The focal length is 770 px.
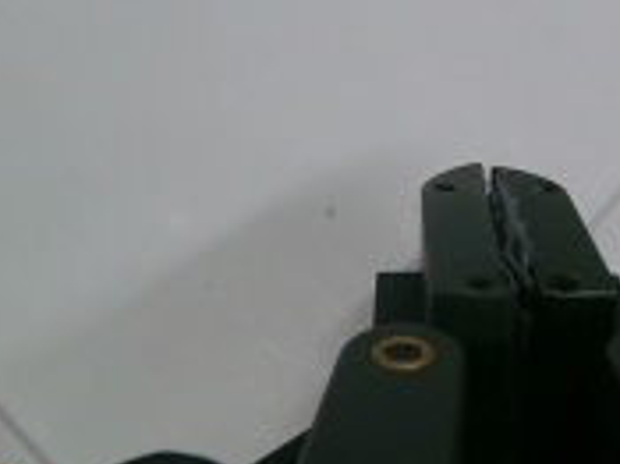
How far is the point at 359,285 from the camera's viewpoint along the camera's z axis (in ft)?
0.357

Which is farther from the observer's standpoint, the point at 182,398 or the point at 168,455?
the point at 182,398

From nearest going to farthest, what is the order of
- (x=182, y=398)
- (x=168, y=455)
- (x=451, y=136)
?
(x=168, y=455) → (x=182, y=398) → (x=451, y=136)

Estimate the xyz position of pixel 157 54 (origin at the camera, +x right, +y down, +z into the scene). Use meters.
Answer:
(-0.022, -0.027, 0.120)

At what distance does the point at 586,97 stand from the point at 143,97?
72 millimetres

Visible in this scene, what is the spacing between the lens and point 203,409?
0.099 m

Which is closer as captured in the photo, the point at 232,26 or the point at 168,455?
the point at 168,455

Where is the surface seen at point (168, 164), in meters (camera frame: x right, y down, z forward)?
(-0.019, -0.009, 0.112)

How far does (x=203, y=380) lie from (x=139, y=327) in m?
0.011

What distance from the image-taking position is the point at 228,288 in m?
0.106

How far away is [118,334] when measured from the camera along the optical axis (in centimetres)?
10.1

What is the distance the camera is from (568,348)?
7.6 centimetres

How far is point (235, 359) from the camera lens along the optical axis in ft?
0.334

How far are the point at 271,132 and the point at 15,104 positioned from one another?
0.035 meters

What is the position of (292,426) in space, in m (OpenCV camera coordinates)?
(-0.002, 0.025, 0.100)

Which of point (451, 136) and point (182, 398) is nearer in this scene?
point (182, 398)

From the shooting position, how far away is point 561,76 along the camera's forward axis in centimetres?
12.9

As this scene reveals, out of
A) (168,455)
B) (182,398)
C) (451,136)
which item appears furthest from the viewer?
(451,136)

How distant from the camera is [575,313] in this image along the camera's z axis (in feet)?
0.246

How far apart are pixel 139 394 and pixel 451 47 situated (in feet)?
0.244

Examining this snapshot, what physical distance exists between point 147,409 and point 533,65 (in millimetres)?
83

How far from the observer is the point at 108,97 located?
0.115 m
